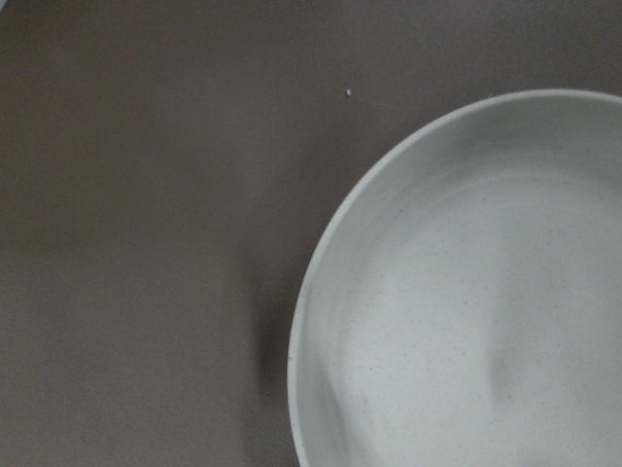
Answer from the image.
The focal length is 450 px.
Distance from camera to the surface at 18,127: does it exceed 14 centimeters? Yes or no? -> Yes.
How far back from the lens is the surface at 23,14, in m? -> The surface at 23,14 sits about 0.184 meters away.
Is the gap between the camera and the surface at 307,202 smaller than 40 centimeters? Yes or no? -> Yes.
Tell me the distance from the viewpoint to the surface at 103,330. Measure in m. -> It's about 0.177 meters away.
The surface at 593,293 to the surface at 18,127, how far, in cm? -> The distance is about 24.1 centimeters.
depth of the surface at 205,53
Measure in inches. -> That's 7.3 inches.
